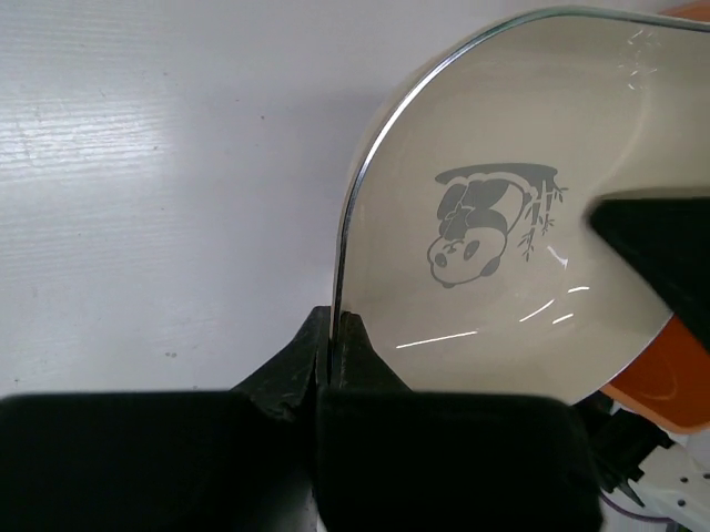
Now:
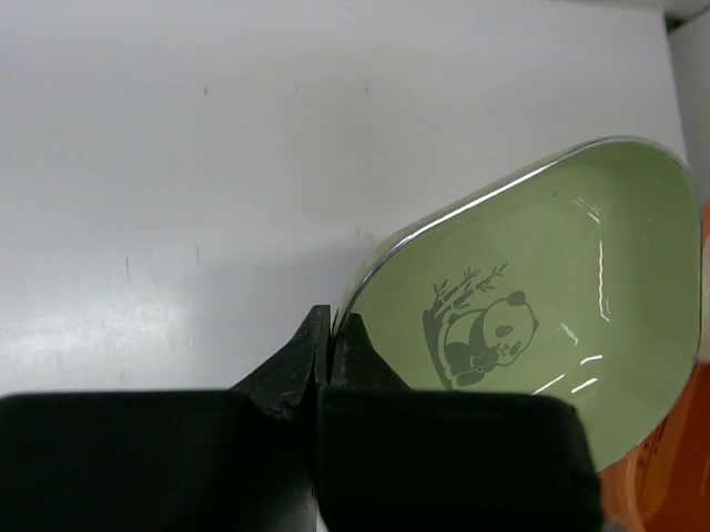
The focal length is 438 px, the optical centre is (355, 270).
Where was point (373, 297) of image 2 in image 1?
moved
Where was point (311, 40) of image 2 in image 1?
out of view
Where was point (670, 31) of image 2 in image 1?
out of view
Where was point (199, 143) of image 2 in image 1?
out of view
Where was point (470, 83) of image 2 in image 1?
out of view
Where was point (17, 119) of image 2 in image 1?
out of view
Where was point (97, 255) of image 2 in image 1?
out of view
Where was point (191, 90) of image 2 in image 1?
out of view
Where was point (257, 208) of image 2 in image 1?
out of view
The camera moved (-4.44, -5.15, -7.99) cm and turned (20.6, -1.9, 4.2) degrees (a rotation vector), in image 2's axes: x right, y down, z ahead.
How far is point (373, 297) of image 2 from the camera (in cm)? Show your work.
Match in image 1: it moved, so can't triangulate
Depth by eye ≈ 15.7 cm
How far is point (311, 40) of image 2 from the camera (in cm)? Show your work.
Match in image 1: out of view, so can't triangulate
Depth by eye ≈ 48.1 cm
